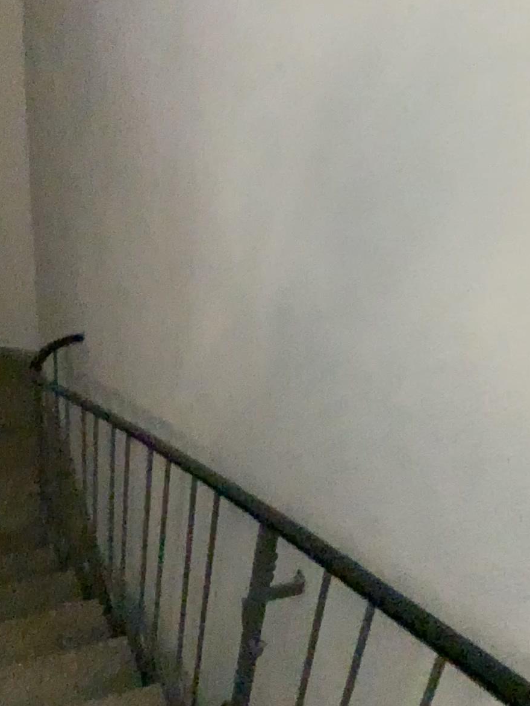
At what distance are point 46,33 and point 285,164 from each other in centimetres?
292

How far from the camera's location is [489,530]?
1321 mm

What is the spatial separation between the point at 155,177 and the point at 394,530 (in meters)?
1.48

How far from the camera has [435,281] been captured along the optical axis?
1.39 metres

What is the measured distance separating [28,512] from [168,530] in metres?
1.69

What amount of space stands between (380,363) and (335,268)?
0.71 feet

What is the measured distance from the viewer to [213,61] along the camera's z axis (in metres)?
2.16

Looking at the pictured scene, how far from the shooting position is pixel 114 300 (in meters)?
3.42

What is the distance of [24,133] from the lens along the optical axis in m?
4.97

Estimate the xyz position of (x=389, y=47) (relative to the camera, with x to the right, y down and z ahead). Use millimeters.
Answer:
(181, -446, 1431)

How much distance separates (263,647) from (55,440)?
1961 millimetres

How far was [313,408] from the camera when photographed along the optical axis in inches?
73.5

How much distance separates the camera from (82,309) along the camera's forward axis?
409 centimetres

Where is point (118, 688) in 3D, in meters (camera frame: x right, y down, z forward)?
(-0.44, 1.02, 2.87)

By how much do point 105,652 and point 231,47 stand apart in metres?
2.04

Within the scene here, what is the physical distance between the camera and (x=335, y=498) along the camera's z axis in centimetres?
181

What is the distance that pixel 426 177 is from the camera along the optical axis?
1381mm

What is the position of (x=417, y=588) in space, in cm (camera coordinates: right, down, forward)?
(24, 38, 155)
